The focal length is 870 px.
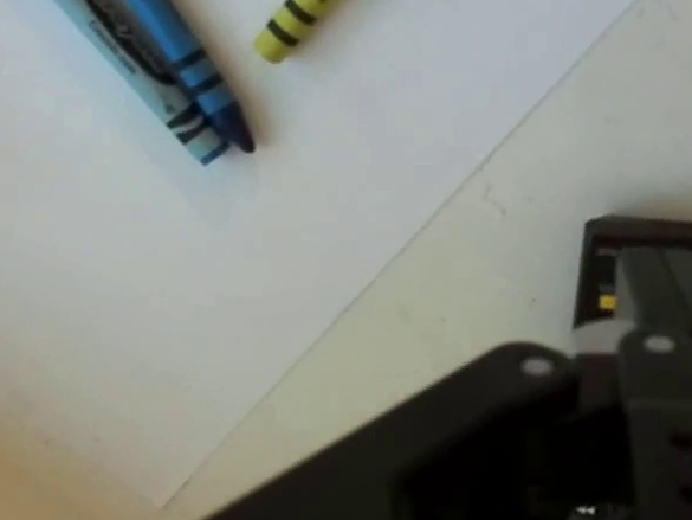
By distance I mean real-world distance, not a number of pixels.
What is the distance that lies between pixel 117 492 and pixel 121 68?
0.134 m

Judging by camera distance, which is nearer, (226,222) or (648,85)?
(648,85)

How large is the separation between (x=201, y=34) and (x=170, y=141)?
0.029m

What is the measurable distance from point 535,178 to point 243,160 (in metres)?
0.072

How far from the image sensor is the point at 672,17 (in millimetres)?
185

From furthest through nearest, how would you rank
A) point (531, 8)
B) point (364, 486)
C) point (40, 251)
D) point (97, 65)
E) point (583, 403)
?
point (40, 251) > point (97, 65) > point (531, 8) > point (583, 403) > point (364, 486)

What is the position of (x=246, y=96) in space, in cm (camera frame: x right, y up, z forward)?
(-2.3, 3.9, 21.3)

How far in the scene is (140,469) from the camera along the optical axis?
0.894ft

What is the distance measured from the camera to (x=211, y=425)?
26.1cm

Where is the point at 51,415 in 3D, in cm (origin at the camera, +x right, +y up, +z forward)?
(-8.2, -4.4, 26.9)

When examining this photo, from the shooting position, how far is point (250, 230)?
23.0cm

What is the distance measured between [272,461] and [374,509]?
17.4 cm

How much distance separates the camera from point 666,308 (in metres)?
0.134

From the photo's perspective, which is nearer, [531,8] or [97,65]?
[531,8]

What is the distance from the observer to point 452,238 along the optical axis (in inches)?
8.67

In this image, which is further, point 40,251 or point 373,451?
point 40,251

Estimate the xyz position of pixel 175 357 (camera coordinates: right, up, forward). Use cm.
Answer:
(-4.6, -2.6, 25.2)

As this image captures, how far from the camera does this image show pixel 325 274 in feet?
0.759

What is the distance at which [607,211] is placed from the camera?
20.9 centimetres

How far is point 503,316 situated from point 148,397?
0.340 ft

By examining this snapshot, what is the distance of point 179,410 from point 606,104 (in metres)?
0.147

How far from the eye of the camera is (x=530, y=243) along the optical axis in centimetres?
21.7

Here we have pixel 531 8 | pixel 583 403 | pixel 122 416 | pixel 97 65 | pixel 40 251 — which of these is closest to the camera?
pixel 583 403
